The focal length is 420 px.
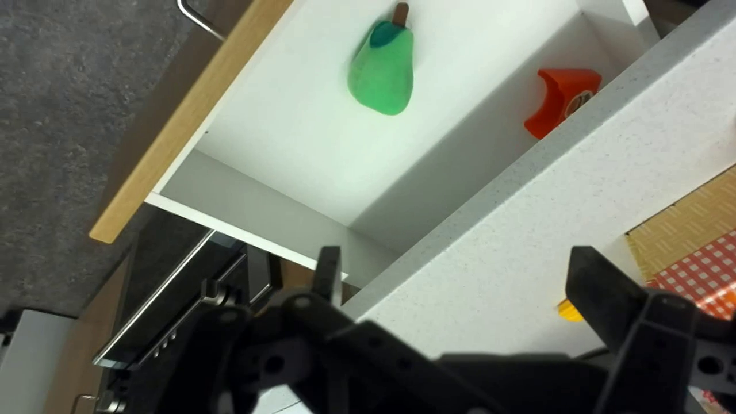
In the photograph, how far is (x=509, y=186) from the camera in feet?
1.221

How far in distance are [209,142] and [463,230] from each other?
0.282m

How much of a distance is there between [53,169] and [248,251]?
2.814ft

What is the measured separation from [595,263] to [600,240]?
343mm

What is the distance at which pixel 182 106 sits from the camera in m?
0.289

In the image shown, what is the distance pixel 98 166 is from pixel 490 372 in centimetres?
135.8

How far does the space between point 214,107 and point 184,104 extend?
19 millimetres

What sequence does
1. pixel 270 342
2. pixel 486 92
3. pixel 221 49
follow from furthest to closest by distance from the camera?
pixel 486 92 → pixel 221 49 → pixel 270 342

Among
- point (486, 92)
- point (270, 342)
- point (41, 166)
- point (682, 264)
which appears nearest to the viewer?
point (270, 342)

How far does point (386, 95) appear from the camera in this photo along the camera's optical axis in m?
0.398

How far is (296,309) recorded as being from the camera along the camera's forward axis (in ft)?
0.369

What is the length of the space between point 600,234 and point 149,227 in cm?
114.7

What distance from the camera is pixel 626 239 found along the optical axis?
1.475ft

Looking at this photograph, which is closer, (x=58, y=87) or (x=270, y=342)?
(x=270, y=342)

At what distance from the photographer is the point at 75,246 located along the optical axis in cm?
133.9

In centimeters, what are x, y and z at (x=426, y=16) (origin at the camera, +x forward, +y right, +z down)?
(41.3, 5.6, -18.7)

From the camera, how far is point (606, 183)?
14.98 inches

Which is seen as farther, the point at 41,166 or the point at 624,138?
the point at 41,166

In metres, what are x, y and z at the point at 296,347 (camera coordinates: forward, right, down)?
(0.114, -0.020, 0.038)

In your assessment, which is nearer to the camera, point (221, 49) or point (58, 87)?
point (221, 49)

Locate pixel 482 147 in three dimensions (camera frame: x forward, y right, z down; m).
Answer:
(0.539, 0.144, -0.077)

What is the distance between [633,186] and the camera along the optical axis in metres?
0.392

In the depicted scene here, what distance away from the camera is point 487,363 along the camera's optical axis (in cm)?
9.5
